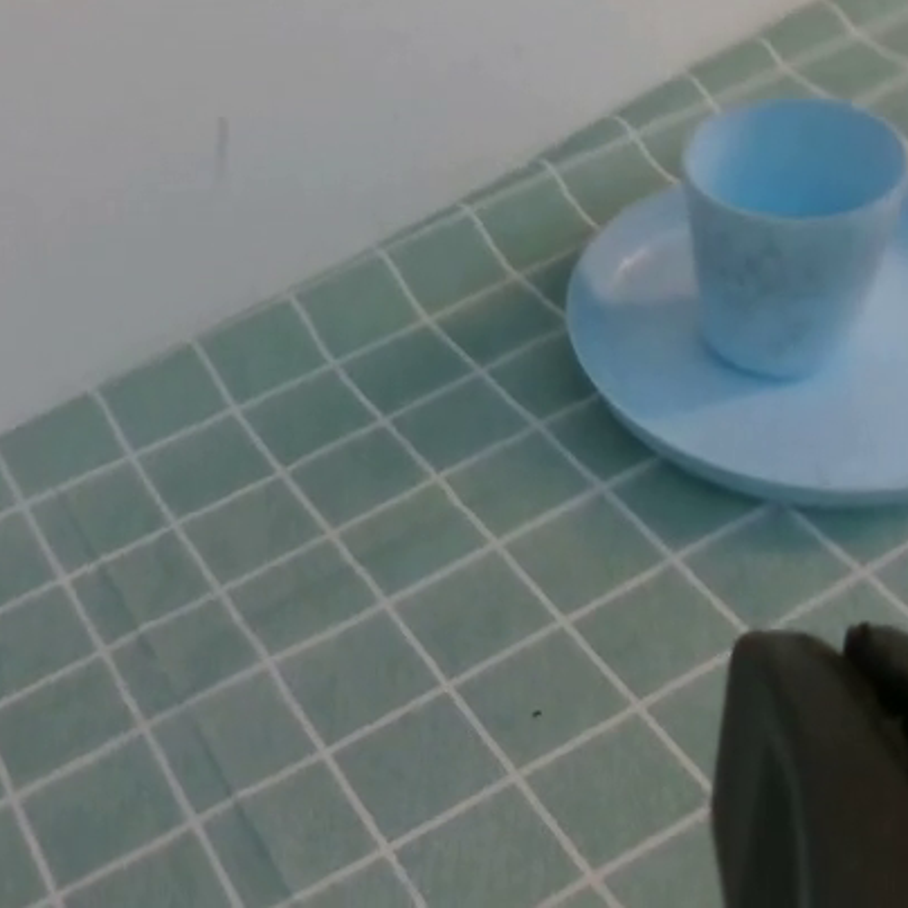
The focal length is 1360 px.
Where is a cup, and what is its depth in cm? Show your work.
Location: (794, 183)
Endpoints: (797, 100), (797, 376)
Size in the image = 376 - 100 = 276 px
Physical size ≈ 10.3 cm
Distance from the camera = focal length × physical size / size in the image = 1360 × 10.3 / 276 = 50.8 cm
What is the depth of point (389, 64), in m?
0.580
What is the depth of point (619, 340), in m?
0.541
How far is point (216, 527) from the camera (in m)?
0.534
